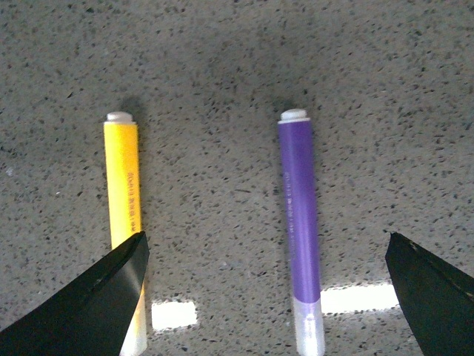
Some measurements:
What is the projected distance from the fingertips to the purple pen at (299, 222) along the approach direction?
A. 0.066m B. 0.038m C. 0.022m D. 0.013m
B.
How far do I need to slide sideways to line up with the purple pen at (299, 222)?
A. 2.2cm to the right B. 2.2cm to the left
A.
